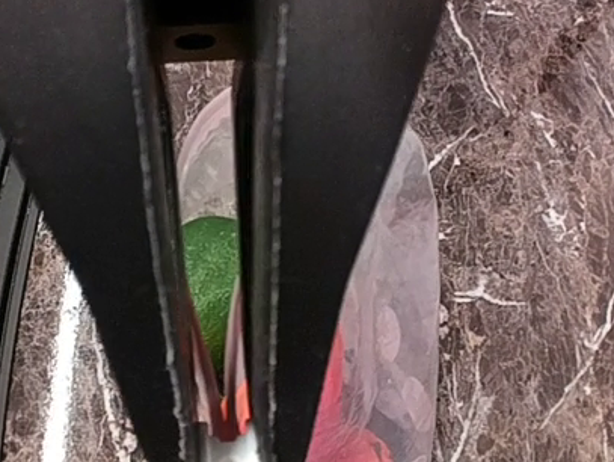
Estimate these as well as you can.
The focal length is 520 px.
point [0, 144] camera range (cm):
40
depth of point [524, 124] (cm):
50
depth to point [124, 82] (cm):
4
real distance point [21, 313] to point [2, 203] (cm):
10
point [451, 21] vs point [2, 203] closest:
point [2, 203]
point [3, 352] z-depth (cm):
33
